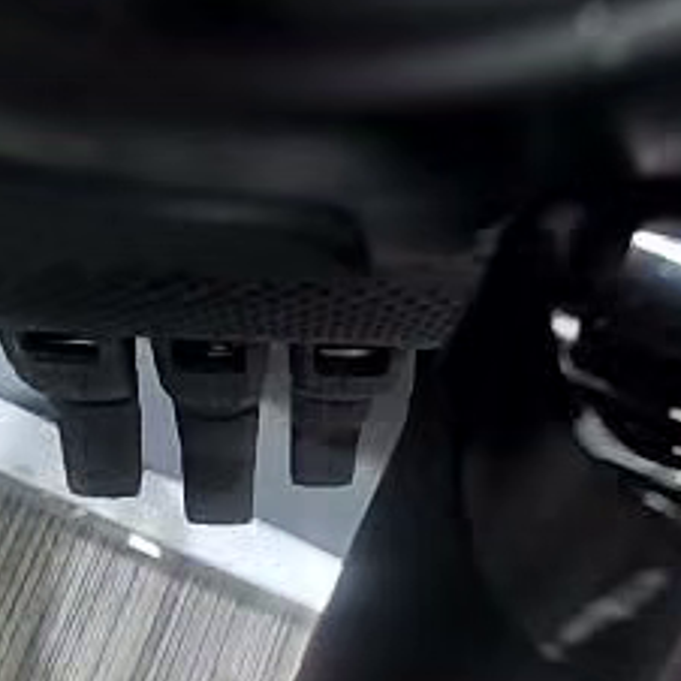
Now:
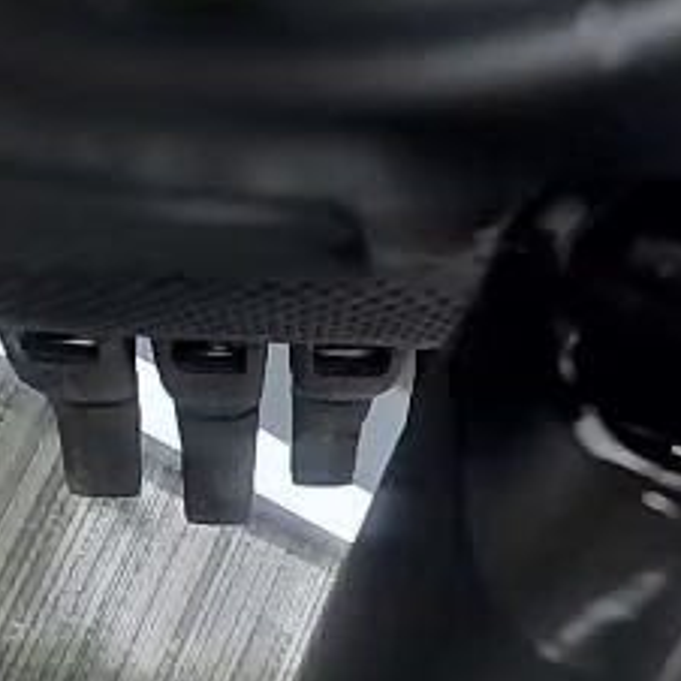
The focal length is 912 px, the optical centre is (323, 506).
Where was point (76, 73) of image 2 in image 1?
on the gripper
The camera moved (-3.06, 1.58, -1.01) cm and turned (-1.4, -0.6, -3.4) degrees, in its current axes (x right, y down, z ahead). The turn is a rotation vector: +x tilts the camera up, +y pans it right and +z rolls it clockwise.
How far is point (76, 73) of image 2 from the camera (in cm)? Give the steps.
Same point in image 1: it moves with the camera, so can't triangulate
Estimated depth ≈ 4.8 cm
